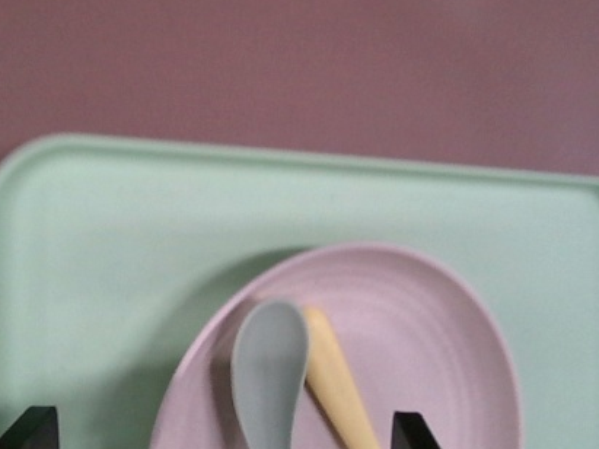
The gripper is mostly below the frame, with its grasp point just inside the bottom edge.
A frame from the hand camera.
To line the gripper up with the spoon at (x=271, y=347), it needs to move 1.5cm right.
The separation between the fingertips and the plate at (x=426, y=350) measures 14.7cm.
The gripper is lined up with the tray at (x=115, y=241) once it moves 4.9cm left and 5.1cm up.
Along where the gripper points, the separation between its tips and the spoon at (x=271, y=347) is 6.8cm.
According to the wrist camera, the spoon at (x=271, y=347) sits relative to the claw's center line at 0.8cm up.
